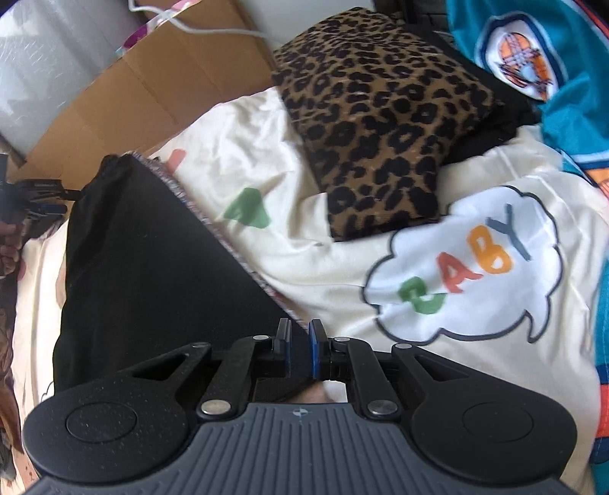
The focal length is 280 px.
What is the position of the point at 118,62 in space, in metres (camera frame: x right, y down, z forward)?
(-0.347, -0.370, 0.350)

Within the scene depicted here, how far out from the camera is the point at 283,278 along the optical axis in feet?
0.761

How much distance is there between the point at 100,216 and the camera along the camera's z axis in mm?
384

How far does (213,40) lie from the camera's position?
0.347m

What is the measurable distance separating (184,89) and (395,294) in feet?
1.651

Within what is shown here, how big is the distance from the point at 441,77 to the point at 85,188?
0.611 m

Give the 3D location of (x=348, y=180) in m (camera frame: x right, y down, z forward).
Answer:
(0.038, -0.067, 0.235)

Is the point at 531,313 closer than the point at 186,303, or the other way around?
the point at 531,313

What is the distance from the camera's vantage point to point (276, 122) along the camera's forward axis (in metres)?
0.348

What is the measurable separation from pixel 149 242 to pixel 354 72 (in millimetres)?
300

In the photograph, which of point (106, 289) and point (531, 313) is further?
point (106, 289)

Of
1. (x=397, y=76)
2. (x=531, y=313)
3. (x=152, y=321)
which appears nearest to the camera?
(x=531, y=313)

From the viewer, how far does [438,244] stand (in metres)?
0.198

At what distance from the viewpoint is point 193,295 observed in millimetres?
249

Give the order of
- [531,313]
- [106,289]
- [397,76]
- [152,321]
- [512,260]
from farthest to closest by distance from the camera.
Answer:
[106,289] > [152,321] > [397,76] > [512,260] > [531,313]

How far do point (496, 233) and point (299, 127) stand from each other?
7.86 inches

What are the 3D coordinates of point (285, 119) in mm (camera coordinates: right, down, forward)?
(-22, -178, 334)

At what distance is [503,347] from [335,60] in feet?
0.985

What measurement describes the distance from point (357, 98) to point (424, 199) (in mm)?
110

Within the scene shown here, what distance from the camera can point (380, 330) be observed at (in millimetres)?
189

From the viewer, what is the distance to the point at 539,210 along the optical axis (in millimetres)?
177

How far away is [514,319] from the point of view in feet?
0.493

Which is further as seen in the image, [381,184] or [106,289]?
[106,289]
